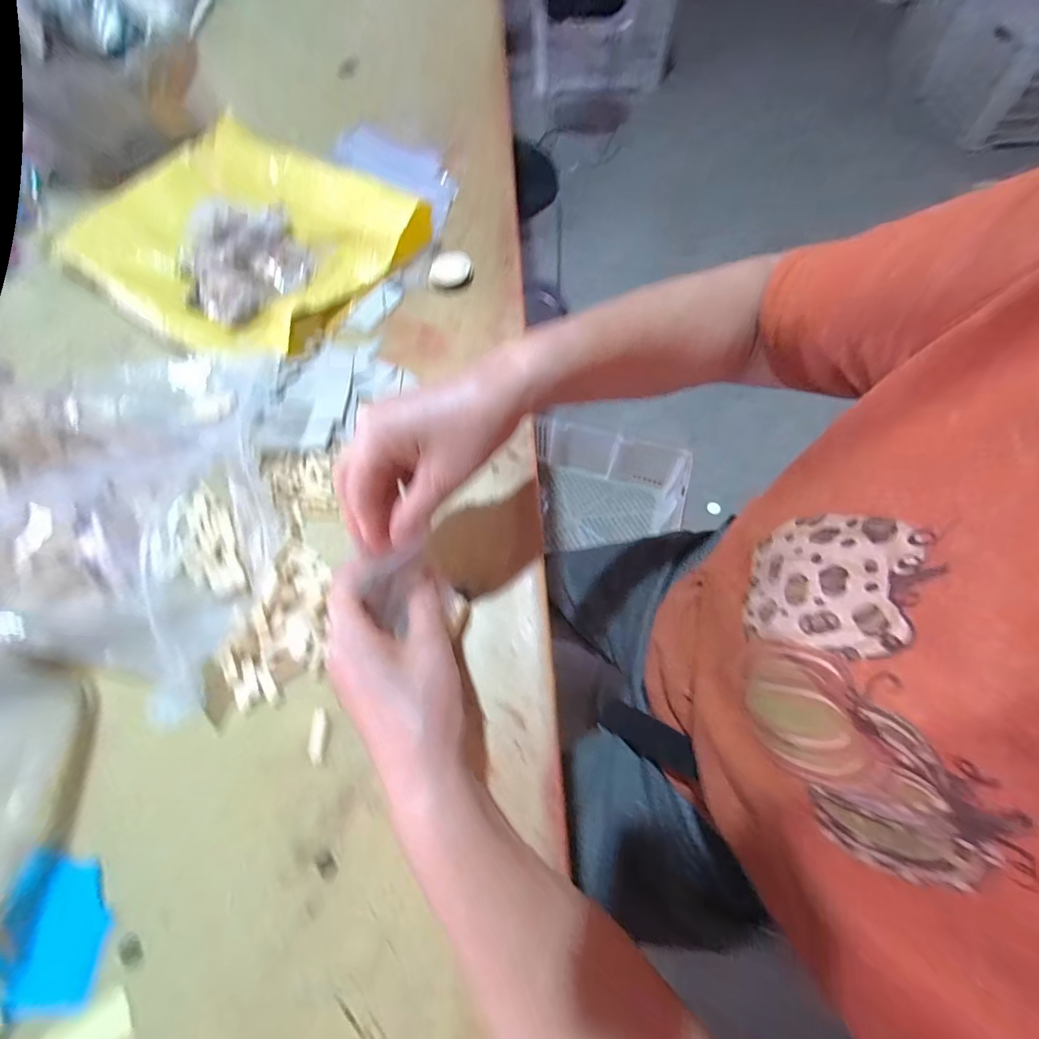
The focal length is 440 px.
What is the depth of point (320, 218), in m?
0.463
